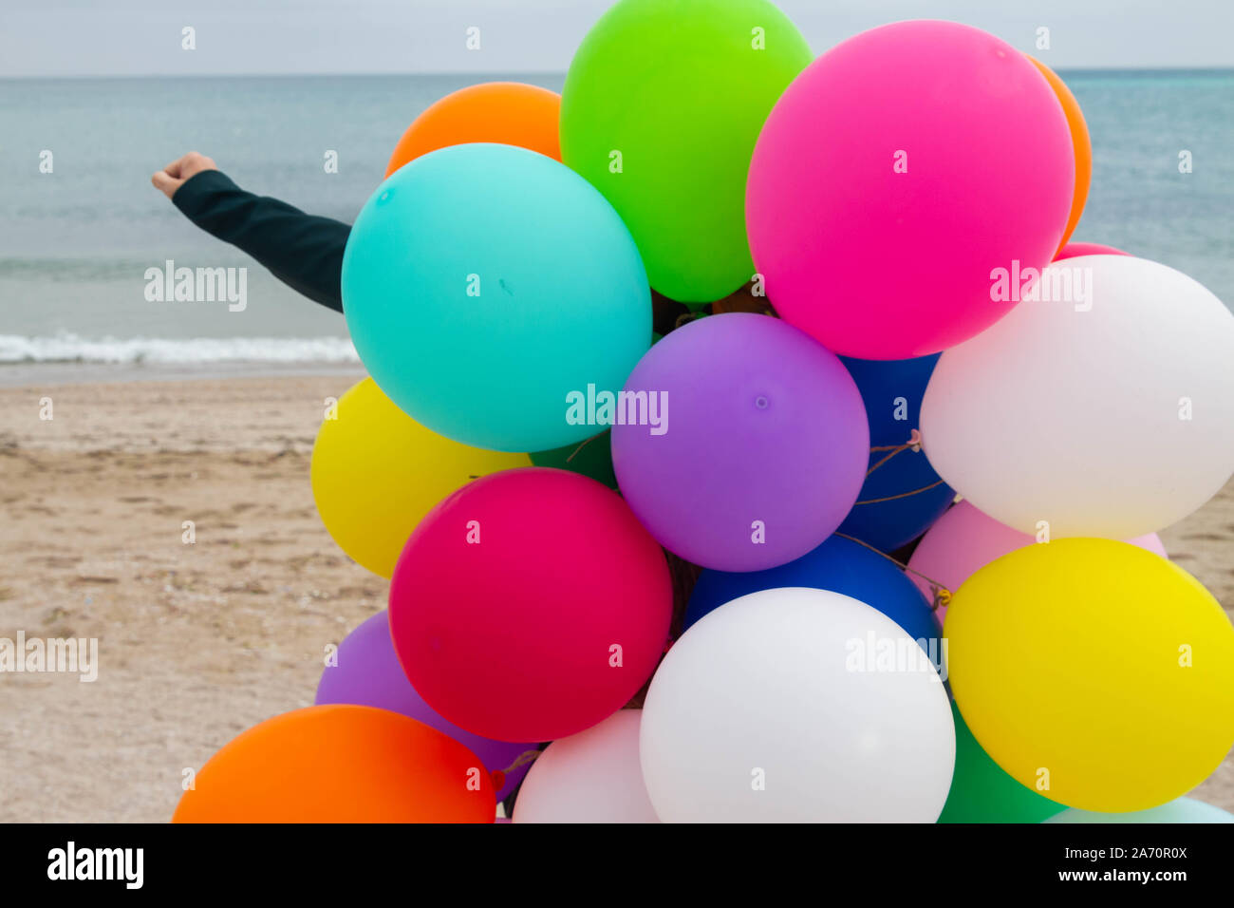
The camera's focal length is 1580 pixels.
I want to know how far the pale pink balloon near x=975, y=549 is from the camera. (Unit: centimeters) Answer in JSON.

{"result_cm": 147.7}

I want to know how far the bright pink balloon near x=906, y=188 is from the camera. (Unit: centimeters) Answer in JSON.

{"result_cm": 120.5}

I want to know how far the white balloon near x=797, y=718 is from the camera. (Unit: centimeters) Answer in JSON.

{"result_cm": 119.7}

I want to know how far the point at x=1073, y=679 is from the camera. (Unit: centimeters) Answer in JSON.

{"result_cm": 125.9}

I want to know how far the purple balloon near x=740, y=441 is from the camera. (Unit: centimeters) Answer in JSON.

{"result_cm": 126.5}

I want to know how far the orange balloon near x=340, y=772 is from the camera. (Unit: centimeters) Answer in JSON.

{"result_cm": 135.4}

